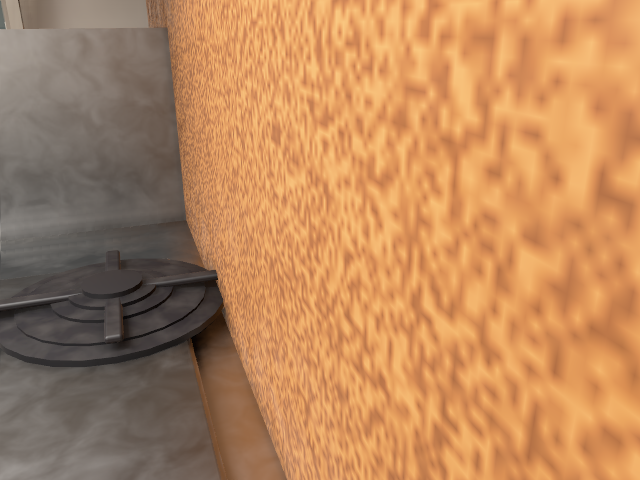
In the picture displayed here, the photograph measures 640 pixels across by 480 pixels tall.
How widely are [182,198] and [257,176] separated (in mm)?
842

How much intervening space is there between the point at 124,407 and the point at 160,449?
9.2 cm

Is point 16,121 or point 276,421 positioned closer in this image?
point 276,421

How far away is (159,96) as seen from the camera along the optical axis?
1245mm

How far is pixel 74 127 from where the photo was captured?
47.66 inches

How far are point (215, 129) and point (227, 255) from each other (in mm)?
171

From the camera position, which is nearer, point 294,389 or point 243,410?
point 294,389

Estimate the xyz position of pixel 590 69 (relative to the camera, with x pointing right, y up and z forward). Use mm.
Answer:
(68, 43, 144)

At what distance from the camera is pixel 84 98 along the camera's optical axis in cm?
119.8

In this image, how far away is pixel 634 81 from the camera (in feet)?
0.435

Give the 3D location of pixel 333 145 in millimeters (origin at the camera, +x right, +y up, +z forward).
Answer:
(8, 55, 330)

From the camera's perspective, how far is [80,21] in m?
1.775

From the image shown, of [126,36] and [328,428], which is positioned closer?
[328,428]

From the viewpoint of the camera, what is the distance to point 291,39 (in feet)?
1.254

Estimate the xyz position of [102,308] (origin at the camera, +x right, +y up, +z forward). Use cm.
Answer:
(-31.4, -9.9, 82.3)

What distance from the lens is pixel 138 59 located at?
1.207 meters

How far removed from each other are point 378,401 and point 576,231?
18.6cm

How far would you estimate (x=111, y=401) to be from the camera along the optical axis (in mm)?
669

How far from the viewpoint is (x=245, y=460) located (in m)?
0.612

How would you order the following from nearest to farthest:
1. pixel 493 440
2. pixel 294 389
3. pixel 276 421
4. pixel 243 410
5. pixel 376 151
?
1. pixel 493 440
2. pixel 376 151
3. pixel 294 389
4. pixel 276 421
5. pixel 243 410

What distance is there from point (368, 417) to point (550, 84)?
22.9cm

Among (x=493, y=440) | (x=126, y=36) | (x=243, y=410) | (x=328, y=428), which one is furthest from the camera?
(x=126, y=36)

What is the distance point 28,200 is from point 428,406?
119.7cm
